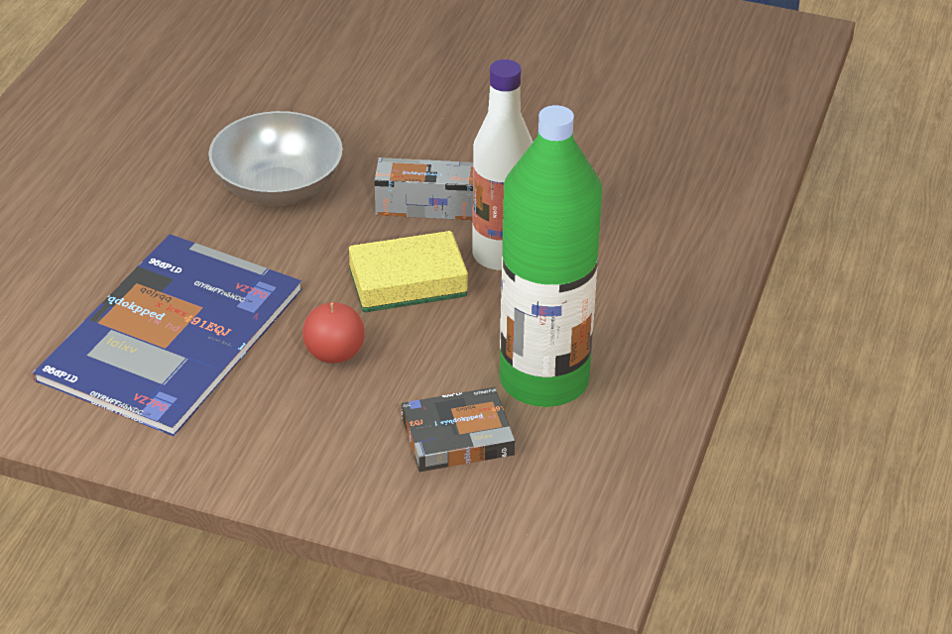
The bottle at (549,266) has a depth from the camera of 172 cm.
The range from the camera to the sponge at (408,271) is 193 cm.
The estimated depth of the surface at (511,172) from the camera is 171 cm.
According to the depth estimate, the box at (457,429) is 178 cm from the camera.
